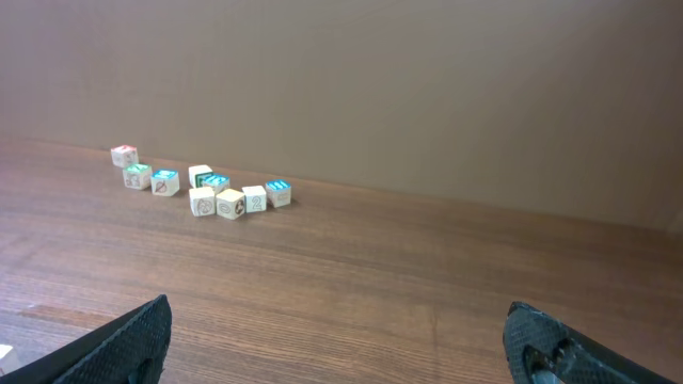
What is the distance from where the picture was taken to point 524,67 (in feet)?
1.744

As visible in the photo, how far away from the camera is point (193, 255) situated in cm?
40.7

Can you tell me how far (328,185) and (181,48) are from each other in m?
0.338

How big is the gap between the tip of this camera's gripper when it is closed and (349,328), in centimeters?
25.8

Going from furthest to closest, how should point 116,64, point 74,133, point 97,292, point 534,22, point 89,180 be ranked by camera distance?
1. point 74,133
2. point 116,64
3. point 89,180
4. point 534,22
5. point 97,292

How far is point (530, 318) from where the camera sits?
83mm

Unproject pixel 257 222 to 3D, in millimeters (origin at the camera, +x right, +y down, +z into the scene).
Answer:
(-114, 45, 489)

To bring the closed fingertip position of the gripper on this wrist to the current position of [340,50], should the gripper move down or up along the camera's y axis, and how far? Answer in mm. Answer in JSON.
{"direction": "up", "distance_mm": 258}

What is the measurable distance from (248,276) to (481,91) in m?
0.450

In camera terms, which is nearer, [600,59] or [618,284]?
[618,284]

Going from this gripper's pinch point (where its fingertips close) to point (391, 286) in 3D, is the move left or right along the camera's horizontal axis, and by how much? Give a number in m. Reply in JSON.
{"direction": "right", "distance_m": 0.060}

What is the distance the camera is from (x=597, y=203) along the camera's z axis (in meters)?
0.607

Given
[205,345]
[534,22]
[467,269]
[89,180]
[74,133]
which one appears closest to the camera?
[205,345]

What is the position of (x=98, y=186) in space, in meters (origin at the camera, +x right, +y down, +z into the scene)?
(-0.374, -0.007, 0.535)

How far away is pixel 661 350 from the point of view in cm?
34.9

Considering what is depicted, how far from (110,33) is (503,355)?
2.399 ft

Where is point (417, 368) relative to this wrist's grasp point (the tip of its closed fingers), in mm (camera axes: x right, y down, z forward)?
(69, 119, 204)

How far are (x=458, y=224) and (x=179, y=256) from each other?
401mm

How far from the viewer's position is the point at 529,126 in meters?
0.567

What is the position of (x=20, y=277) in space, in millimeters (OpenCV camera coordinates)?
(-321, 88, 347)

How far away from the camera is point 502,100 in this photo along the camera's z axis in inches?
21.85

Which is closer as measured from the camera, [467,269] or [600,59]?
[467,269]

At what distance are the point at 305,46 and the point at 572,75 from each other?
0.418 meters

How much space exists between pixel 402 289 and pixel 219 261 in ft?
0.701

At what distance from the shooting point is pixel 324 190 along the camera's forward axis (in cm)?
60.8

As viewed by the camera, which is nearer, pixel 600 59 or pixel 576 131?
pixel 600 59

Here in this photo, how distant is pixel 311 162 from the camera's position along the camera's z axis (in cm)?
63.6
